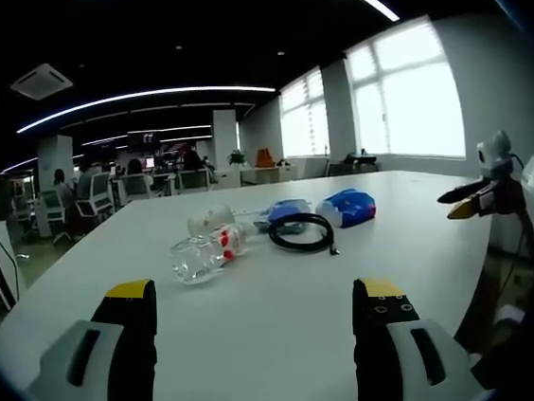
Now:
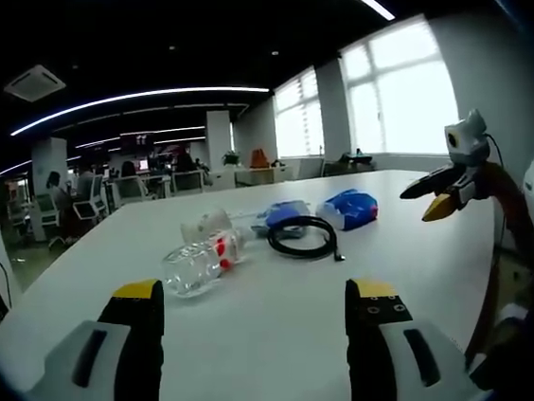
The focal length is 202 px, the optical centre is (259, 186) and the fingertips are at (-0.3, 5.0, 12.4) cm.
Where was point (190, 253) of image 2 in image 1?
[197, 244]
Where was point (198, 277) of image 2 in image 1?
[203, 265]
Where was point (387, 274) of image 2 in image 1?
[381, 269]
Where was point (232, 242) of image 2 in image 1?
[235, 235]
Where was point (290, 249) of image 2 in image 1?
[289, 243]
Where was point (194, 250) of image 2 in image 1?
[200, 241]
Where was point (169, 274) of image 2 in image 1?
[176, 262]
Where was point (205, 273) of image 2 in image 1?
[210, 262]
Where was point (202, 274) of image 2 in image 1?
[207, 263]
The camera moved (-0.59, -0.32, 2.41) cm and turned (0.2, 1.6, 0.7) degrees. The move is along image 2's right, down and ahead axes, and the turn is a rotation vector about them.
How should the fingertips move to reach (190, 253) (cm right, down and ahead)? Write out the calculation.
In image 1: (197, 244)
Lens distortion: small
With the camera's turn undone = (197, 244) rotated by (-0.2, -1.6, -0.7) degrees = (191, 246)
Disparity in y = 246 - 253 = -7 px, too small to triangulate
Depth ≈ 24.0 cm
Right of the camera ≈ -8.9 cm
Down from the camera ≈ 8.6 cm
From the fingertips = (right, down, depth) - fingertips = (-8.9, 8.6, 24.0) - (-0.3, 5.0, 12.4) = (-8.6, 3.6, 11.6) cm
Between the fingers? no
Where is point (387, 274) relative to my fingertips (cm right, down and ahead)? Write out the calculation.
In image 1: (381, 269)
Lens distortion: too large to triangulate
Depth ≈ 21.5 cm
Right of the camera ≈ 17.6 cm
Down from the camera ≈ 12.0 cm
From the fingertips = (right, down, depth) - fingertips = (17.6, 12.0, 21.5) - (-0.3, 5.0, 12.4) = (17.9, 7.0, 9.1) cm
Between the fingers? no
